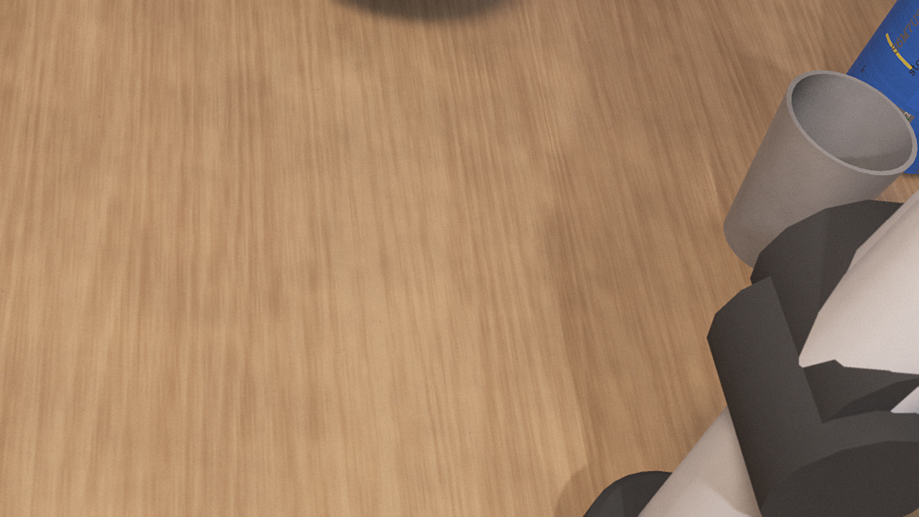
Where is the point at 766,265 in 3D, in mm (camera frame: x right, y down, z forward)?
(119, 3, 535)

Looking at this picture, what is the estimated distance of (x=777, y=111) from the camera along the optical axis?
2.519ft

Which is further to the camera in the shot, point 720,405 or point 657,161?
point 657,161

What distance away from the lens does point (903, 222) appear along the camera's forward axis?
47.3cm

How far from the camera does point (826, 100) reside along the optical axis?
796mm

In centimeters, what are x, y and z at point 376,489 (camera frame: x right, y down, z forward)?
(-3.9, 10.8, 64.6)

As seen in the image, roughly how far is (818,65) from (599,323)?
32.5 centimetres

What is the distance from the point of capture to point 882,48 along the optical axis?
34.58 inches

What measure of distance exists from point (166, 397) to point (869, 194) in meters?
0.39

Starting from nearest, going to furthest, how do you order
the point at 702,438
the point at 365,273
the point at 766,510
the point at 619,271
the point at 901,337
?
1. the point at 901,337
2. the point at 766,510
3. the point at 702,438
4. the point at 365,273
5. the point at 619,271

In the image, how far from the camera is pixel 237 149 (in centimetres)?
75.4

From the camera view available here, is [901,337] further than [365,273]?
No

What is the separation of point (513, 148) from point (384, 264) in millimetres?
132

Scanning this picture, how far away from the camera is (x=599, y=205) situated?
81.3 centimetres

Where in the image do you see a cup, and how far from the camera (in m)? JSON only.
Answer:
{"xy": [808, 171], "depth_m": 0.748}

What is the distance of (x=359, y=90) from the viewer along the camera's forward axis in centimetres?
81.3

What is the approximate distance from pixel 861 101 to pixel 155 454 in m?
0.44

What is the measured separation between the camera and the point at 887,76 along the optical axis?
34.44 inches
